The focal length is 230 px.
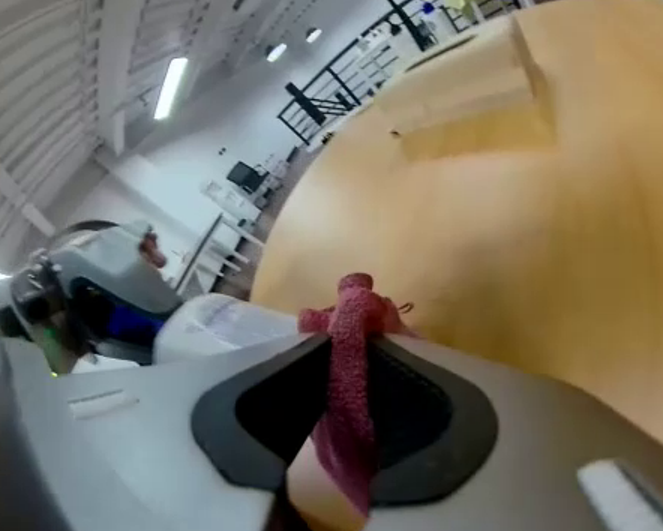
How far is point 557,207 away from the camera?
0.118 m

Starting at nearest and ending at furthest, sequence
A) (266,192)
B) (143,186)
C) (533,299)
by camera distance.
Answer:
1. (533,299)
2. (143,186)
3. (266,192)

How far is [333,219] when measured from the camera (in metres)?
0.372

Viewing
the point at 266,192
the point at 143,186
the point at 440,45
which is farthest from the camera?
the point at 266,192

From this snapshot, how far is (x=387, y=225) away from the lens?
0.263 m

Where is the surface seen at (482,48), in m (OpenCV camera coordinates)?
(0.165, -0.232, 0.145)

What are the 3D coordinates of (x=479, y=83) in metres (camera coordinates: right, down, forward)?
(0.175, -0.210, 0.180)

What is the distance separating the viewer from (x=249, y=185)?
3.724m

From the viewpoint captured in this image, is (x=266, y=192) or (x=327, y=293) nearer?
(x=327, y=293)

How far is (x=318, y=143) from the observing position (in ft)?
10.401

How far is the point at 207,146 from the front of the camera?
3472 mm

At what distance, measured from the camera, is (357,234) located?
0.985 feet

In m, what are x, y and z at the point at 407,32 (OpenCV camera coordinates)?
(0.171, -0.539, 0.339)

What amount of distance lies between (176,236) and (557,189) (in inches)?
158.48

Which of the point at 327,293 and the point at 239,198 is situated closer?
the point at 327,293

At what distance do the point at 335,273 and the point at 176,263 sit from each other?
369.1cm

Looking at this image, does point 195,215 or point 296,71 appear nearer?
point 195,215

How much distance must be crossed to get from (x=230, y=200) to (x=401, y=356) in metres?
4.055

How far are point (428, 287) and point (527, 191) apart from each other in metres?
0.119

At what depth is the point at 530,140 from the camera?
150 mm

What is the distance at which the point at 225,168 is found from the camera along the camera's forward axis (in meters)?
3.678

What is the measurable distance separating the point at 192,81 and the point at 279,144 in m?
2.097

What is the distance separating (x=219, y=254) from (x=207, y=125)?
244.8 cm
